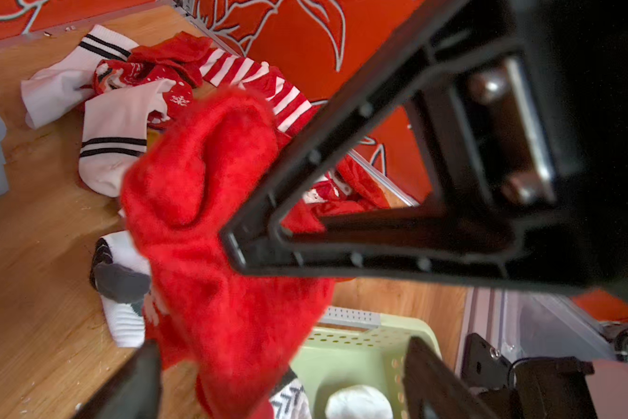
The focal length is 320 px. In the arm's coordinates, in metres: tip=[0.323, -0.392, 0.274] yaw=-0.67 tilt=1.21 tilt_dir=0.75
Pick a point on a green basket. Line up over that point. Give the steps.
Green basket: pixel (342, 357)
Spot straight below the gripper: (280, 353)
Offset right in the image ≈ 0.164 m
Offset up in the image ≈ 0.061 m
Image right, in the arm's axes = (cos(yaw), sin(yaw)) = (cos(-0.67), sin(-0.67)) = (0.784, -0.621)
Image up, in the arm's axes = (-sin(yaw), cos(yaw)) = (0.621, 0.784)
Move = offset right × image right + offset up × image up = 0.164 × (0.784, -0.621) + 0.061 × (0.621, 0.784) = (0.166, -0.054) m
Target = tip + move = (0.323, -0.392) + (0.166, -0.054) = (0.489, -0.446) m
Distance to move = √(0.166² + (-0.054)²) = 0.175 m
Lined up to begin with (within 0.02 m)? 0.175 ≥ 0.02, so no
